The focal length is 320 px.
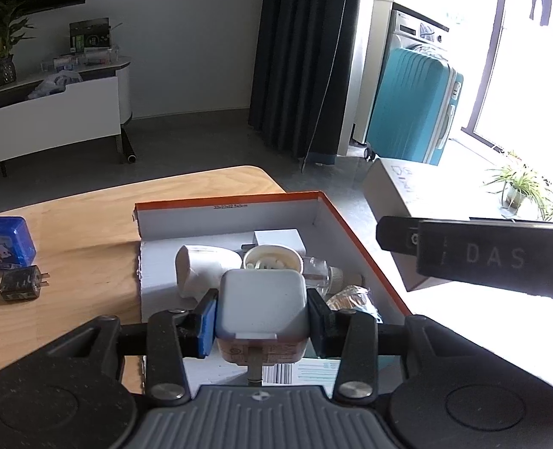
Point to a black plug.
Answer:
[21, 284]

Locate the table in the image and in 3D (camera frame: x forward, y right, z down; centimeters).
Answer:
[73, 239], at (33.5, -25.0, 1.8)

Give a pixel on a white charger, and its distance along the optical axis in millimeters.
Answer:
[262, 306], 122 millimeters

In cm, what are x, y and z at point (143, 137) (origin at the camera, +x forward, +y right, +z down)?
(145.7, -66.0, -43.6)

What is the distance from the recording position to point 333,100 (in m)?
1.237

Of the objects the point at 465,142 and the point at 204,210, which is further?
the point at 465,142

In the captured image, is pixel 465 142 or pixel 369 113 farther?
pixel 465 142

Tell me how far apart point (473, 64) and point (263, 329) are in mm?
2827

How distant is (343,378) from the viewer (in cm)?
6.7

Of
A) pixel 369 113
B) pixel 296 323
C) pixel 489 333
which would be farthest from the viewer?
pixel 369 113

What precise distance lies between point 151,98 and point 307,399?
1694 millimetres

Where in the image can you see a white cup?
(272, 261)

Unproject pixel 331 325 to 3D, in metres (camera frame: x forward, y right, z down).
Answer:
(0.103, 0.019, 0.034)

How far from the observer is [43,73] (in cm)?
90.5

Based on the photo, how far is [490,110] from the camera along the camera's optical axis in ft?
6.791

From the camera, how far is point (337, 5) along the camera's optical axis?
0.970m

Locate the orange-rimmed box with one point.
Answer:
[354, 239]

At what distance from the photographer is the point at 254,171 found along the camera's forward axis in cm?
52.0

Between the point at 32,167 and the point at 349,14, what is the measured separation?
1.533 meters

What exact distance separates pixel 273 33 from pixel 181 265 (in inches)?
55.80

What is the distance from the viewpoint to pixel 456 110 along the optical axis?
1.170 meters

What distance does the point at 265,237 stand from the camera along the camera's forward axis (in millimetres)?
341

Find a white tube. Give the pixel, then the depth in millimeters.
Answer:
(203, 269), 263 millimeters
